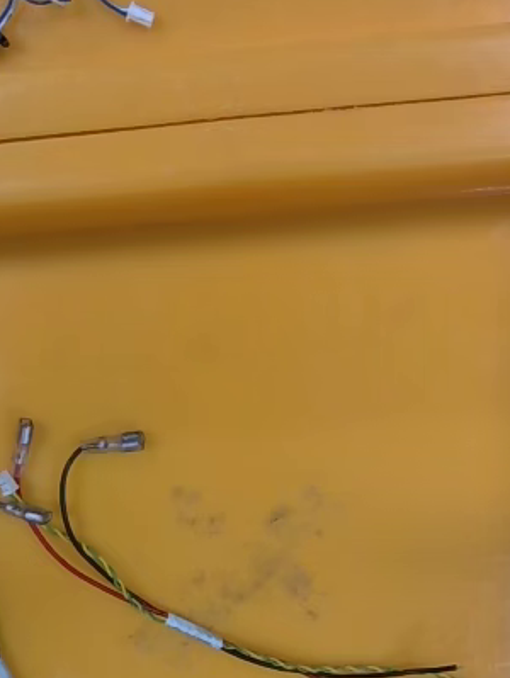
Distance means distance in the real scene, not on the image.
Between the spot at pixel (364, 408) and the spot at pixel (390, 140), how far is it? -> Just about 104 millimetres.
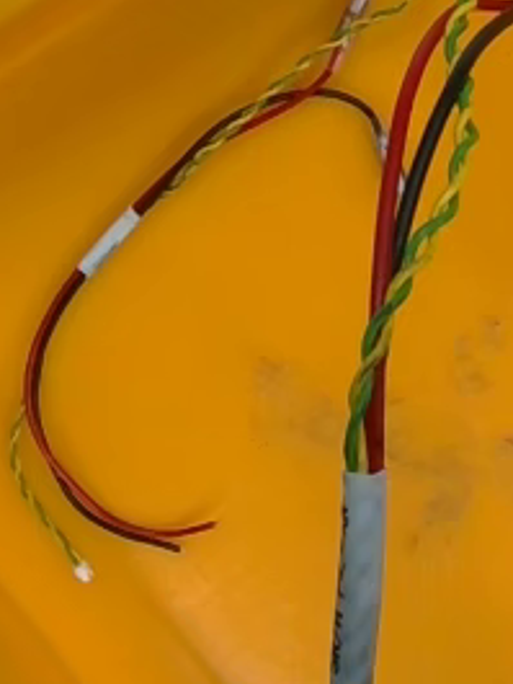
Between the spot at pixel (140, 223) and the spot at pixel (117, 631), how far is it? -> Just about 128 millimetres.
